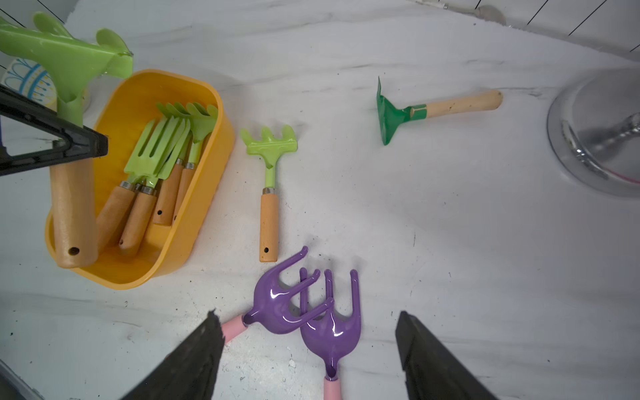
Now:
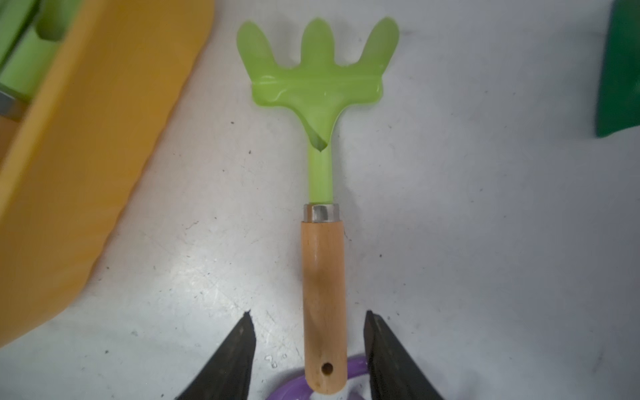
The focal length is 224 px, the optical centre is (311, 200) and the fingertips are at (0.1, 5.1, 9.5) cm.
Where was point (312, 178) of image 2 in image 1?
[266, 179]
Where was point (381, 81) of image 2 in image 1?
[297, 143]
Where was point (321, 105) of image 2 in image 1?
[270, 156]
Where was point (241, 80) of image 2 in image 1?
[242, 150]
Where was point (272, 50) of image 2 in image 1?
[251, 136]
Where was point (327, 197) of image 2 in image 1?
[271, 185]
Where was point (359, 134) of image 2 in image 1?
[288, 165]
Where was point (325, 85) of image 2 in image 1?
[274, 146]
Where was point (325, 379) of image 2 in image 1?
[265, 254]
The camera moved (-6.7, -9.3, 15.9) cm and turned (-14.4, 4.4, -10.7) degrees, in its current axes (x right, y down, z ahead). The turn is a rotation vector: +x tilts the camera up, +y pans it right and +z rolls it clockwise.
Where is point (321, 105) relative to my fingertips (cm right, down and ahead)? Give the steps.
Match in image 1: (270, 156)
Lens distortion: small
With the camera's turn undone = (270, 156) rotated by (14.4, -4.4, 10.7) degrees = (263, 82)
Disparity in x = 263 − 321 = -58 px
Pixels from centre = 263 − 311 = -48 px
Depth = (focal length × move right − pixels from centre × move ahead) / disparity = (224 × (-6.7) − (-48) × 15.9) / (-58) = (-1500.8 − (-763.2)) / (-58) = -737.6 / (-58) = 12.7 cm
Right of the camera ≈ 0.5 cm
Down from the camera ≈ -5.0 cm
From the fingertips = (right, down, depth) − fingertips = (0.5, -5.0, 12.7) − (0.1, 5.1, 9.5) = (0.4, -10.1, 3.2) cm
Would closing now pinch that exact spot? no
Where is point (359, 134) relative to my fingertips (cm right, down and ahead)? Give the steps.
Match in image 1: (288, 165)
Lens distortion: small
With the camera's turn undone = (288, 165) rotated by (14.4, -4.4, 10.7) degrees = (281, 97)
Disparity in x = 281 − 359 = -78 px
Pixels from centre = 281 − 311 = -30 px
Depth = (focal length × move right − pixels from centre × move ahead) / disparity = (224 × (-6.7) − (-30) × 15.9) / (-78) = (-1500.8 − (-477)) / (-78) = -1023.8 / (-78) = 13.1 cm
Right of the camera ≈ 2.8 cm
Down from the camera ≈ -3.6 cm
From the fingertips = (right, down, depth) − fingertips = (2.8, -3.6, 13.1) − (0.1, 5.1, 9.5) = (2.7, -8.7, 3.6) cm
Would closing now pinch that exact spot? no
